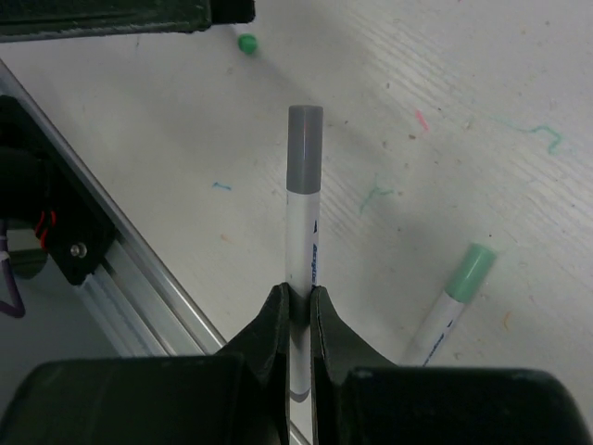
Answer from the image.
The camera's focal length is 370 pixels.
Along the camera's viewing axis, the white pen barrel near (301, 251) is 13.6cm out.
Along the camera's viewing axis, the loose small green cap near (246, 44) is 23.8cm out.
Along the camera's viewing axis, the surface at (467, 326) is 19.5cm out.
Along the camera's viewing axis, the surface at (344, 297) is 22.4cm out.
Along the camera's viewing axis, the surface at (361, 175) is 21.6cm out.
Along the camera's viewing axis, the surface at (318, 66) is 22.5cm out.
